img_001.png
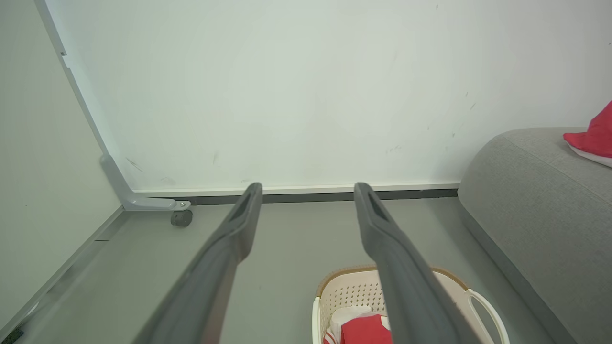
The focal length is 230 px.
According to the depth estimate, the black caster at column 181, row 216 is 70.3 centimeters from the camera.
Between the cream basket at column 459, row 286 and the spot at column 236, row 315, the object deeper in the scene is the spot at column 236, row 315.
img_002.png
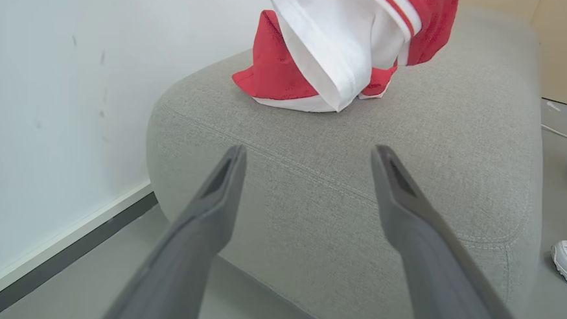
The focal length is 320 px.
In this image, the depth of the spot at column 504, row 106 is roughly 44.1 centimeters.
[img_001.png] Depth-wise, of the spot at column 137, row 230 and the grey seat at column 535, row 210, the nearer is the grey seat at column 535, row 210.
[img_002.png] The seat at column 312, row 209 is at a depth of 35.9 centimeters.
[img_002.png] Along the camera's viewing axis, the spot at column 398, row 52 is 25.2 centimeters out.
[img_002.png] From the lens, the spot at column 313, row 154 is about 36.9 centimeters away.
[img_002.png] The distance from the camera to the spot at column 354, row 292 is 36.1 centimeters.
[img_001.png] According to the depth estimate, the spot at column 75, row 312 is 50.2 centimeters from the camera.
